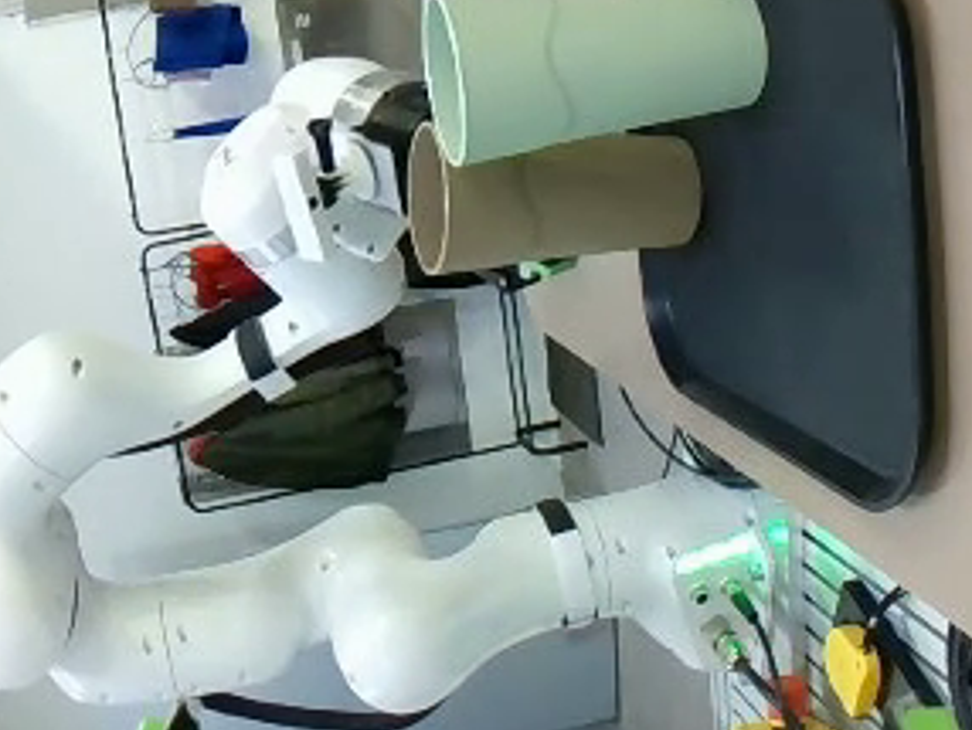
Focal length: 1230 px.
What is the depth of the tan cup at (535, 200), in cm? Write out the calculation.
True size ≈ 16.8 cm
Endpoints: (409, 200), (698, 200)
Size in the image = 698 − 409 = 289 px
Depth = focal length × true size / size in the image = 1230 × 16.8 / 289 = 71.5 cm
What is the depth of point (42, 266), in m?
4.110
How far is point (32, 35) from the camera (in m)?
3.905
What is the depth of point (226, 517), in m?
4.397
